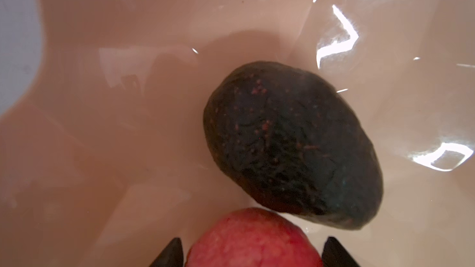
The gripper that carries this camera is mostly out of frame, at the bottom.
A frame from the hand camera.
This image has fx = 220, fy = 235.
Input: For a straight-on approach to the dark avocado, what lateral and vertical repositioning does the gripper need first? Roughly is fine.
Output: right 1 cm, up 5 cm
